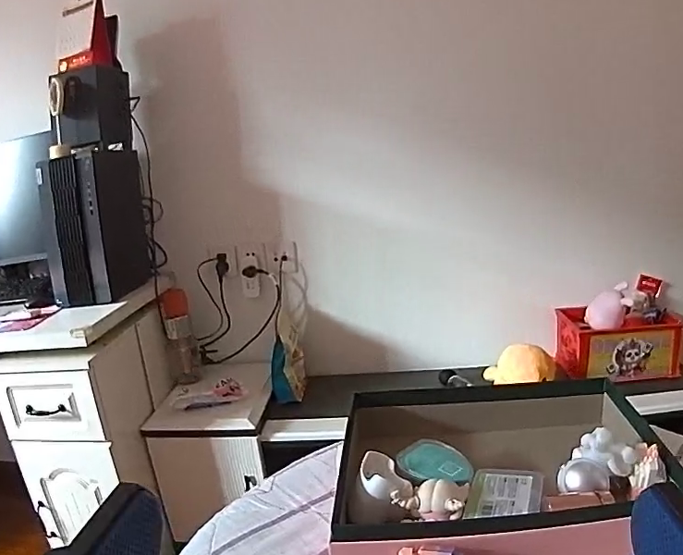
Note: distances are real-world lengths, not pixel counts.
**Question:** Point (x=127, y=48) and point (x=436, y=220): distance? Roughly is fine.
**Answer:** 3 ft

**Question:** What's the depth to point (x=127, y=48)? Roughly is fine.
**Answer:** 5 ft

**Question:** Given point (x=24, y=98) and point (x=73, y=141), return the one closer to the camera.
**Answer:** point (x=73, y=141)

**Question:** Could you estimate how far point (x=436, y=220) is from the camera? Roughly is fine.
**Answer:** 5 ft

